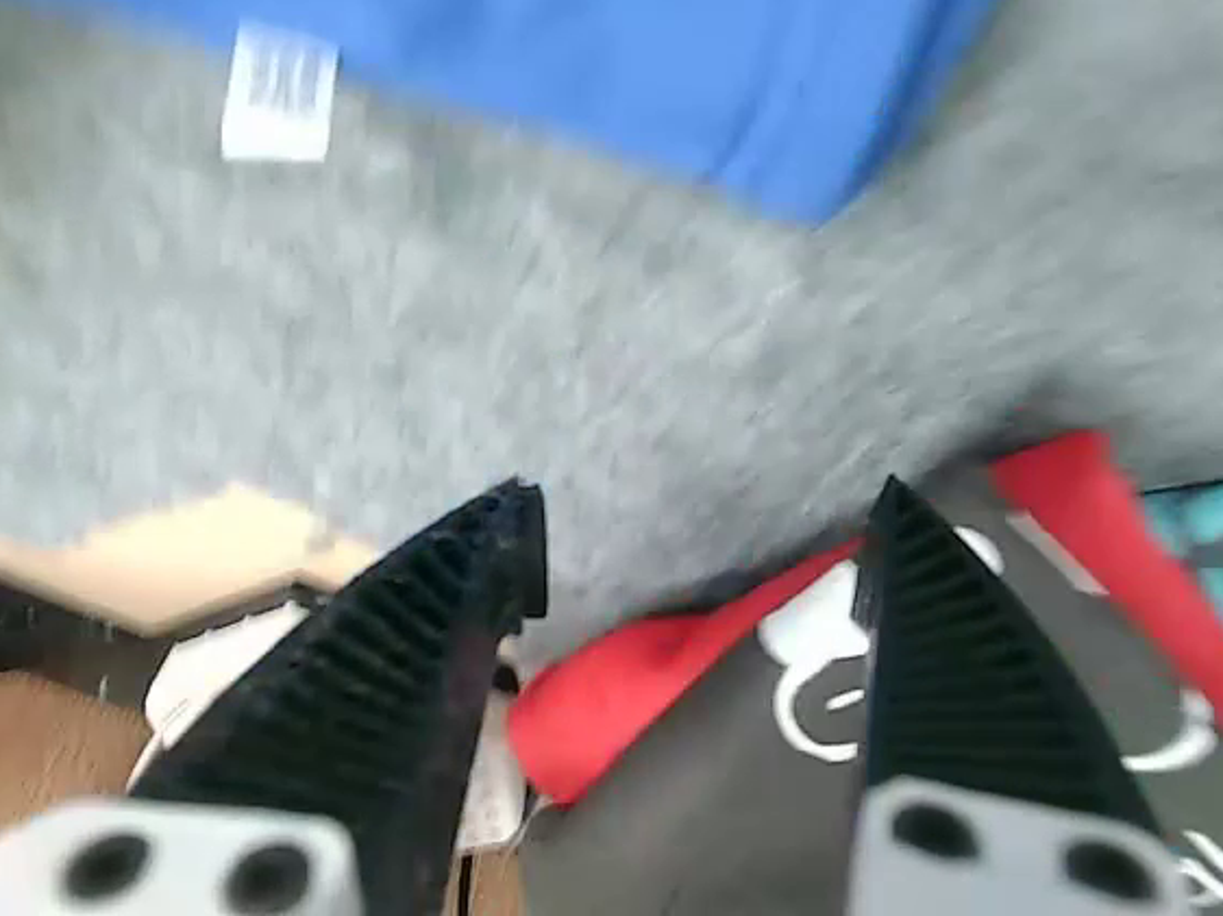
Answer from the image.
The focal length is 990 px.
**Question:** Could you tell me the width of the white tag, in m?
**Answer:** 0.019 metres

**Question:** Which of these is closer to the viewer: the white tag or the red cloth?
**Answer:** The white tag

